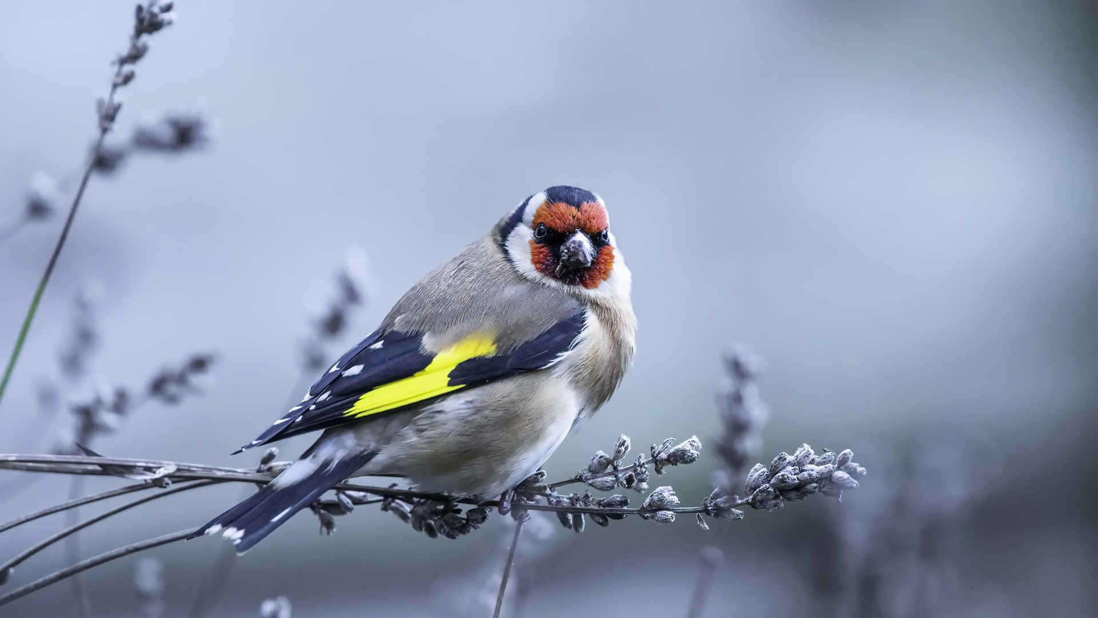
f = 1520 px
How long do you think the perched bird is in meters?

0.127 m

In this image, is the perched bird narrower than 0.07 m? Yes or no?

yes

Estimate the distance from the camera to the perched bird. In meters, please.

0.374 m

